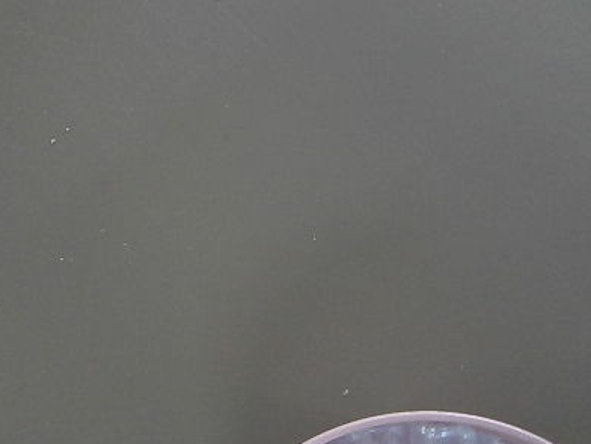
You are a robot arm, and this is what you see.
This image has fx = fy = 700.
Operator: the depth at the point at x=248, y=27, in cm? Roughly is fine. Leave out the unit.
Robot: 39
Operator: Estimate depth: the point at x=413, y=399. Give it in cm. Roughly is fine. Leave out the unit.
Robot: 36
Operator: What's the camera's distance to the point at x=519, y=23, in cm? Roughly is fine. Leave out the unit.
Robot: 39
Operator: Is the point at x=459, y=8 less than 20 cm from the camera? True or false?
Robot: False.
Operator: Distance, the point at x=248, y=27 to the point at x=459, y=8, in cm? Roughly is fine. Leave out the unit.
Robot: 12
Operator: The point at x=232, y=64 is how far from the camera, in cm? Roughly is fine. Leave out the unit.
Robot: 39
